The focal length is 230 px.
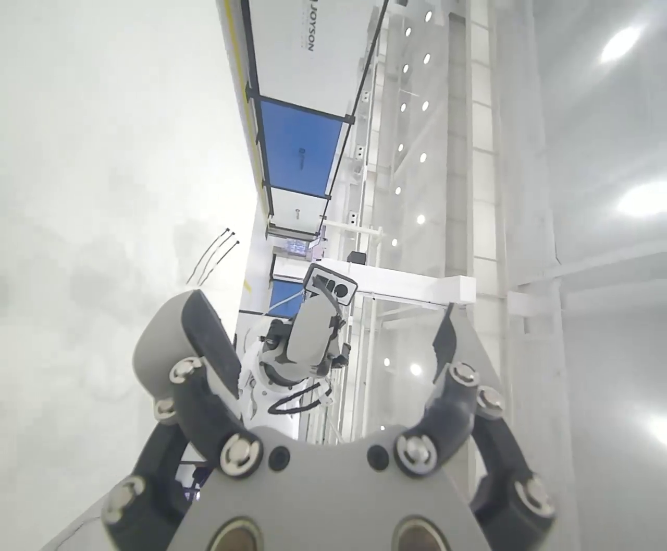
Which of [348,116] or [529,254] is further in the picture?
[529,254]

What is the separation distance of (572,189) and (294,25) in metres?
3.570

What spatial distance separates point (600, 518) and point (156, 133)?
15.062ft

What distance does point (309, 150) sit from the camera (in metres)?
2.030

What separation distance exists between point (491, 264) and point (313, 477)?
4.253m

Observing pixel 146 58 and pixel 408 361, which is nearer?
pixel 146 58

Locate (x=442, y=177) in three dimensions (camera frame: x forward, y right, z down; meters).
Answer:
(4.155, 2.066, -1.847)

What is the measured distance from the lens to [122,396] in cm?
24.1

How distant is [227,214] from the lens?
0.478 m

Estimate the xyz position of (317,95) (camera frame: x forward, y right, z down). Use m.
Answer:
(1.638, -0.069, -1.305)

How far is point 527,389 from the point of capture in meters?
3.068

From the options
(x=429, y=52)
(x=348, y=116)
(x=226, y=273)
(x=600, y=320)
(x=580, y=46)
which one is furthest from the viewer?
(x=429, y=52)

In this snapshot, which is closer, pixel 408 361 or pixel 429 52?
pixel 408 361

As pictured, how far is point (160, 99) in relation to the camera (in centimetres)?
22.2

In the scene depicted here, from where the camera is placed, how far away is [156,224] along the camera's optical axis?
25.2 centimetres

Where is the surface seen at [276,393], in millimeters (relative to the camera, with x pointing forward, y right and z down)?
(286, -62, 139)

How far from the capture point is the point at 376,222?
5143 mm

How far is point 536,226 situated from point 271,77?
3.666 metres

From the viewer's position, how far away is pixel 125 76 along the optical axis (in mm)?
179

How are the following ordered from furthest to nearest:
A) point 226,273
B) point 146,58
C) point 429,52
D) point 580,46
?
point 429,52 → point 580,46 → point 226,273 → point 146,58

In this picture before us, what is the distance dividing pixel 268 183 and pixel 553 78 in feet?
13.505

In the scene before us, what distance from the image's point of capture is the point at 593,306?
8.622 ft

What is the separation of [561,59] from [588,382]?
409.1cm
